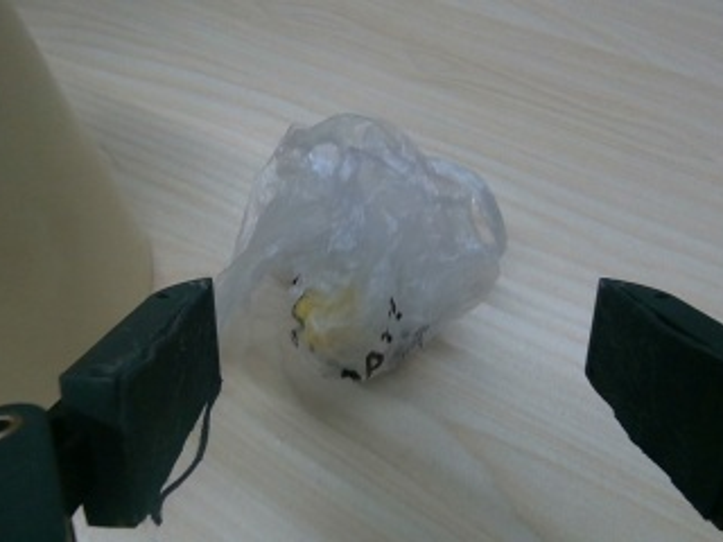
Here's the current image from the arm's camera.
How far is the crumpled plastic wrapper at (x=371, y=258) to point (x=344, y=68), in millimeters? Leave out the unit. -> 163
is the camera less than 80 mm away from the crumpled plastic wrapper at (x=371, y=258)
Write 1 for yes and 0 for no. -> 0
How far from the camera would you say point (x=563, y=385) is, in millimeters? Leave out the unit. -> 180
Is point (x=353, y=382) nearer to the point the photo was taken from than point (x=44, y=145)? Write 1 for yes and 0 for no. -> 0
